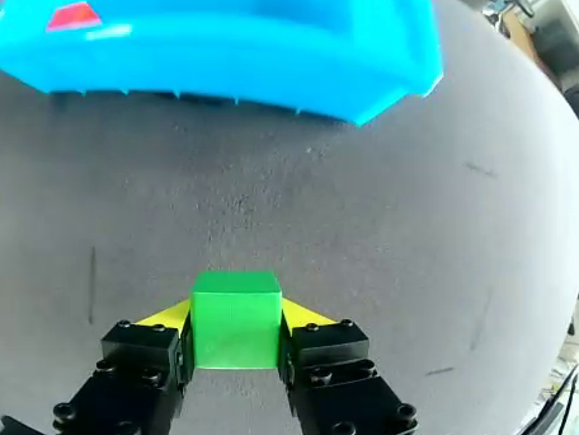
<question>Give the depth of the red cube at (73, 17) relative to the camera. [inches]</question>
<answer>3.4 in, roughly.</answer>
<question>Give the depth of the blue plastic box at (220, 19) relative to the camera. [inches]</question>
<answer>2.6 in, roughly.</answer>
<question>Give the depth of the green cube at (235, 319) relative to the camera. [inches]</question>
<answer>3.4 in, roughly.</answer>
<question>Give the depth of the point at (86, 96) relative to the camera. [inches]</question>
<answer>4.9 in, roughly.</answer>
